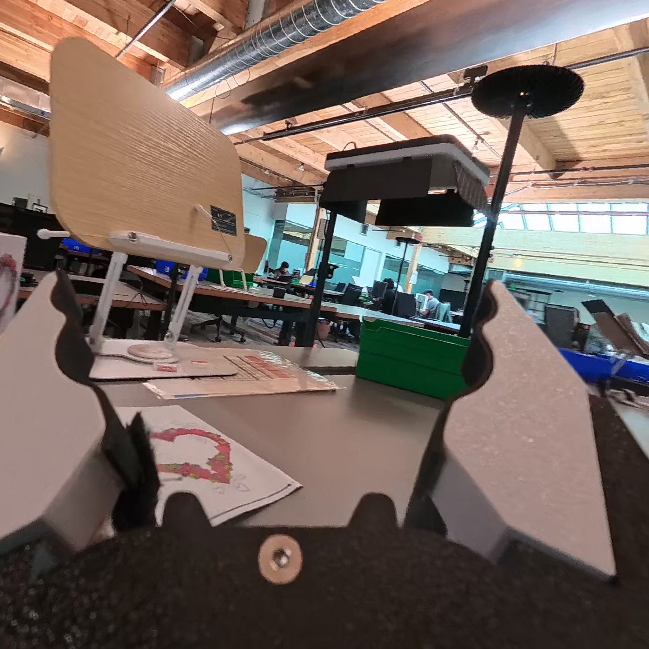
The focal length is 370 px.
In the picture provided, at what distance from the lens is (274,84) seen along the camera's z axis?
11.397 feet

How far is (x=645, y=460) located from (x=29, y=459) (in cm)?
10.9

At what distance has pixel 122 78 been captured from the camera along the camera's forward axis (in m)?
0.41

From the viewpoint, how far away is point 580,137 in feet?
17.09

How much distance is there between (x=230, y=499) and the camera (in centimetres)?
25.8

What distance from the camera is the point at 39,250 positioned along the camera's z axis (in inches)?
84.64

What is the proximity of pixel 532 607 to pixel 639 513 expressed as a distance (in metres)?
0.03

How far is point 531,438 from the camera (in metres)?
0.08

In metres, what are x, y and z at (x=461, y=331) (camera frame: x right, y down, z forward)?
(0.582, 0.020, 1.777)

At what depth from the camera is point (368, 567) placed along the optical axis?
5.3 centimetres

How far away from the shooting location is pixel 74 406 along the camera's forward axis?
7.0 cm

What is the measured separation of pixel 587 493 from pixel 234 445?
0.31 meters

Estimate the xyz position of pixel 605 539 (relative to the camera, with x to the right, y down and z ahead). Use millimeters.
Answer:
(40, 31, 64)

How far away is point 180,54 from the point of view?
3.92m

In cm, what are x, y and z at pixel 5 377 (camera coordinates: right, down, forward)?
(-7.0, 1.1, 7.4)
